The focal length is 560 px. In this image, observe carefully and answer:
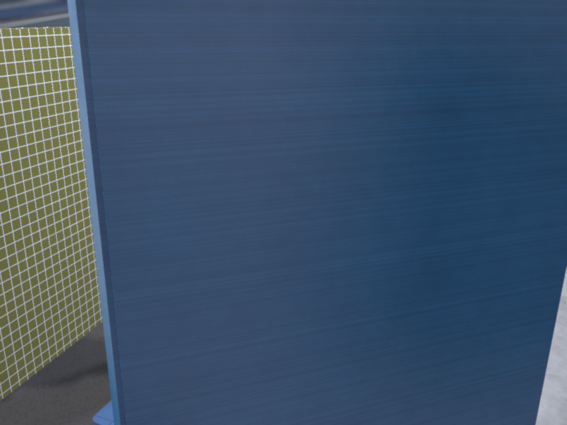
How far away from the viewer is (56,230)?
1160 millimetres

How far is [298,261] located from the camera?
23.8 centimetres

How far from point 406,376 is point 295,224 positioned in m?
0.108

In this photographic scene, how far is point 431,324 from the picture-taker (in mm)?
276

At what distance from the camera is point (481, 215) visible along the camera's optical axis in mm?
265

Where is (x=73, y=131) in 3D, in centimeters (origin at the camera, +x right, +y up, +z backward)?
(-43.7, 16.9, -117.1)

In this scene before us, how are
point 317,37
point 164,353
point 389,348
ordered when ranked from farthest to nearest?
point 389,348 → point 164,353 → point 317,37

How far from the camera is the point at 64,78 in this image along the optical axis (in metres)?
1.127

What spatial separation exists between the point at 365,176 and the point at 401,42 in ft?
0.181

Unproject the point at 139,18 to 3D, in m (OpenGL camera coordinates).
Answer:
(-0.047, 0.064, -0.186)

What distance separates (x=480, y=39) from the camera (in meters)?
0.234

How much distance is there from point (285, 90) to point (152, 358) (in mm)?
119

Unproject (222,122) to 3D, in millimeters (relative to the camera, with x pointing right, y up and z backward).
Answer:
(-23, 33, -207)

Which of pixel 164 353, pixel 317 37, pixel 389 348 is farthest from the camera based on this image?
pixel 389 348

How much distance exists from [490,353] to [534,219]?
2.96 inches

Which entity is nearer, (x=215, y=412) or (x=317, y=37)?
(x=317, y=37)

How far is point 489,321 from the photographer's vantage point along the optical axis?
0.290m

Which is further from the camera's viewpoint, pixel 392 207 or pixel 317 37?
pixel 392 207

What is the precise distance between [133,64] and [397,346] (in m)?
0.177

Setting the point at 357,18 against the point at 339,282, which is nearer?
the point at 357,18

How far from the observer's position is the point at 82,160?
3.969 feet

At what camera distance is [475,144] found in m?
0.251

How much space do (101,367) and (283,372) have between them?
0.550 metres
